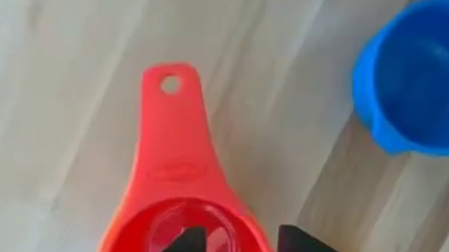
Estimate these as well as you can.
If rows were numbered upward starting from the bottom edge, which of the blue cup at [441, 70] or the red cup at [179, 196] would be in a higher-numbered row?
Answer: the blue cup
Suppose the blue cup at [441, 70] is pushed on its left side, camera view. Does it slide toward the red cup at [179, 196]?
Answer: no
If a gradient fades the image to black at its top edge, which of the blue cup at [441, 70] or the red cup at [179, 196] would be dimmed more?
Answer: the blue cup
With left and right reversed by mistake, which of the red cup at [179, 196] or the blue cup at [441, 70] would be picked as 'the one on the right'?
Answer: the red cup
